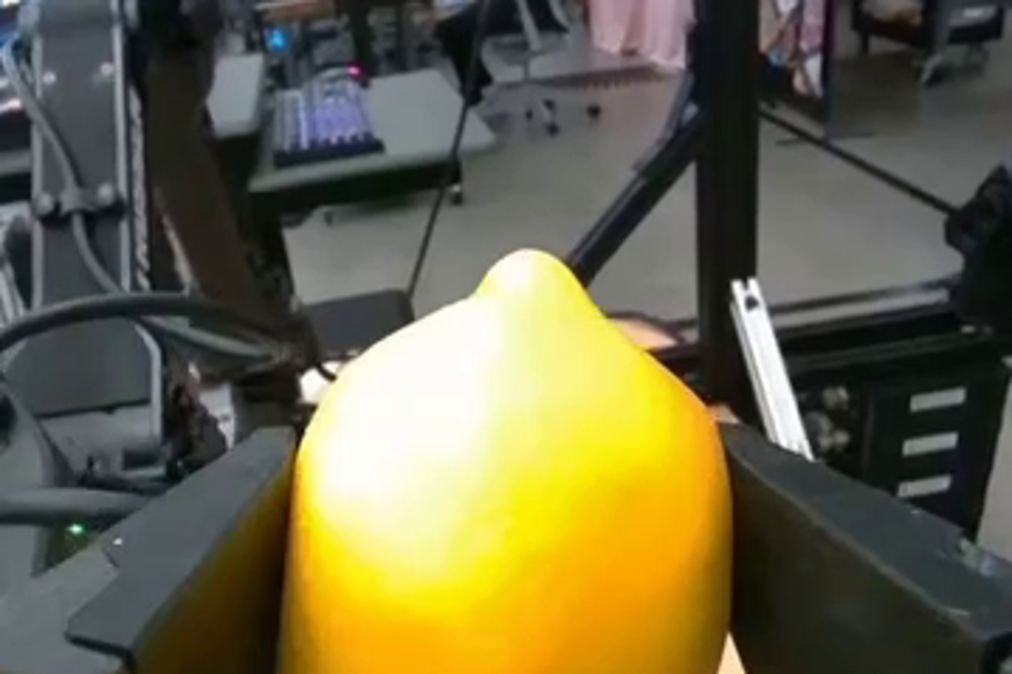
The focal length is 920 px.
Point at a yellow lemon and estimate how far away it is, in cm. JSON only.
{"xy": [497, 525], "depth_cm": 8.1}
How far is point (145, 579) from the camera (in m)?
0.069
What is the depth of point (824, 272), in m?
2.810
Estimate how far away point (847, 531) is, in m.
0.077
